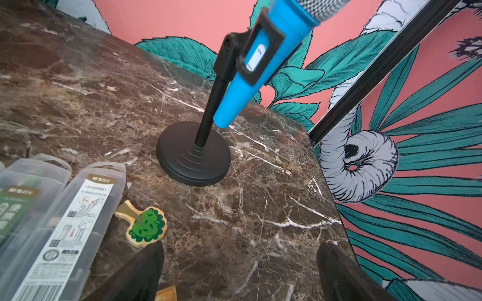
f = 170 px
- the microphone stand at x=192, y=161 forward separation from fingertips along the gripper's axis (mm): 141
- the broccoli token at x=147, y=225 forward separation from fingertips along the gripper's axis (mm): 62
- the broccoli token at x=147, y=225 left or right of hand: left
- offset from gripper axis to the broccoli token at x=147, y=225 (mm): 96 left, 53 down
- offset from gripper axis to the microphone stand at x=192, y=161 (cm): 6.5 left, 2.5 down
